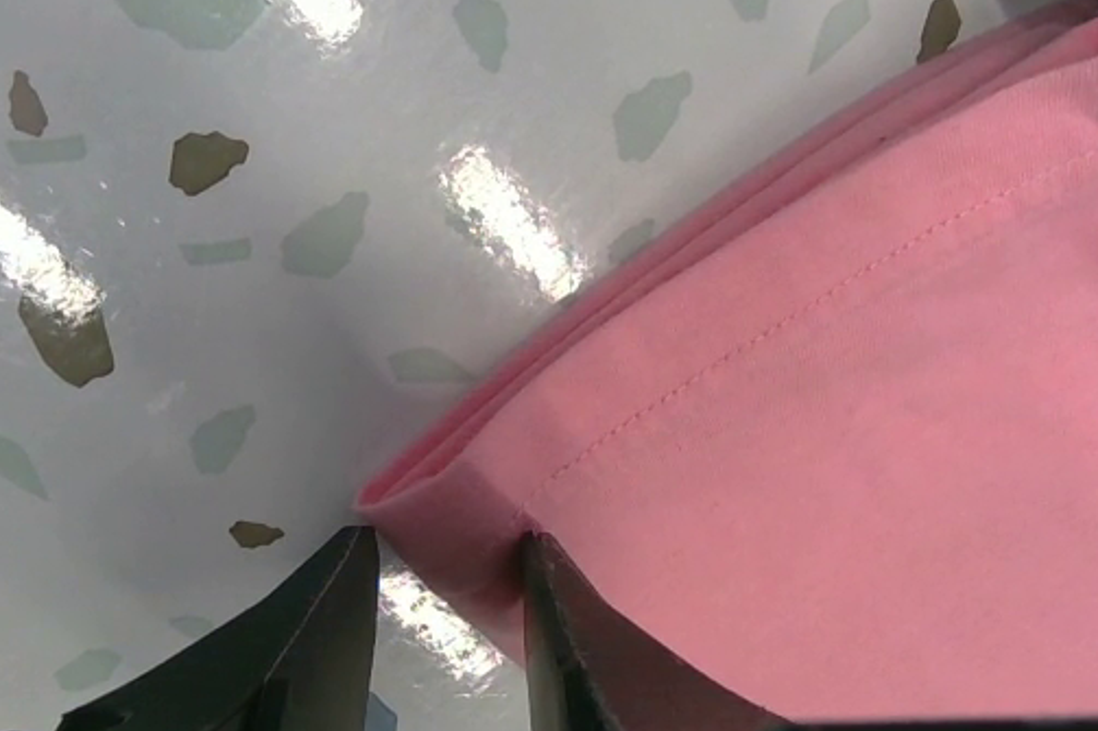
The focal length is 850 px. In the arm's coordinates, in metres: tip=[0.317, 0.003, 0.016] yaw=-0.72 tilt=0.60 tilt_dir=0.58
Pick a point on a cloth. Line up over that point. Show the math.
Cloth: pixel (852, 439)
Where the gripper would land: (446, 547)
Offset right in the picture ≈ 0.077 m
Offset up in the picture ≈ 0.015 m
Picture right, in the arm's axes = (cos(yaw), sin(yaw)) = (cos(-0.72), sin(-0.72)) = (0.752, -0.659)
Picture up, in the arm's axes = (-sin(yaw), cos(yaw)) = (0.659, 0.752)
Move = offset right × picture right + offset up × picture up = 0.077 × (0.752, -0.659) + 0.015 × (0.659, 0.752) = (0.068, -0.039) m
Goal = tip + move = (0.317, 0.003) + (0.068, -0.039) = (0.385, -0.036) m
Distance to move = √(0.068² + (-0.039)²) = 0.078 m
Lined up to begin with (within 0.02 m)? 0.078 ≥ 0.02, so no
